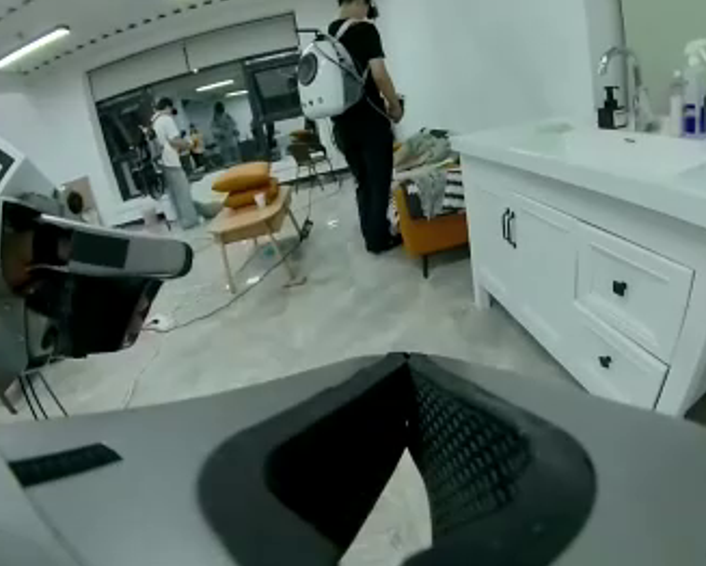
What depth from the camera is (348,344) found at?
58.44 inches

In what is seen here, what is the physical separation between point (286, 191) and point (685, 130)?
93.95 inches

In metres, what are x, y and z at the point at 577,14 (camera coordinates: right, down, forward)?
(0.766, -0.904, 0.702)

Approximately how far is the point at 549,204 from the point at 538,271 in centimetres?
22.9

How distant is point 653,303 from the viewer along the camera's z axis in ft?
1.508

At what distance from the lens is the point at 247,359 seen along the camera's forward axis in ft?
5.140

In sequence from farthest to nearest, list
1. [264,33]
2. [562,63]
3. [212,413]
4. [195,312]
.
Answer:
[264,33]
[195,312]
[562,63]
[212,413]

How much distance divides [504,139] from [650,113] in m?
0.449

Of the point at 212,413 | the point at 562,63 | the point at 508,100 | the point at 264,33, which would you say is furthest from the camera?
the point at 264,33

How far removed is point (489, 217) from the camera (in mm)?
1055

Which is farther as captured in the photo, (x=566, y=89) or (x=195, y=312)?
(x=195, y=312)

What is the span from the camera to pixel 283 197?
7.426ft

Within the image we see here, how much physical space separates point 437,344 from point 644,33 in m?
1.427

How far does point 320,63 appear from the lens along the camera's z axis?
1488 mm

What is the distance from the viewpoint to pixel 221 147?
14.692 feet

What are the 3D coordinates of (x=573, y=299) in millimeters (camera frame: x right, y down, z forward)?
(542, 66, 717)

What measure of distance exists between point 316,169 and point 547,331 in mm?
3973

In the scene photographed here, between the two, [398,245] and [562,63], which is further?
[398,245]

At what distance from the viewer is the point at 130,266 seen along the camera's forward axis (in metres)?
0.193

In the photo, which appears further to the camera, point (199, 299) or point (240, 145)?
point (240, 145)

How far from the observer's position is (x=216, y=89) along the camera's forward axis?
4064 millimetres

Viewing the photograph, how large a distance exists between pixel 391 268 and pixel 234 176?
1.279m

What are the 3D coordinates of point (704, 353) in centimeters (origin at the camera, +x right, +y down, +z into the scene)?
(58.0, 16.8, 38.0)
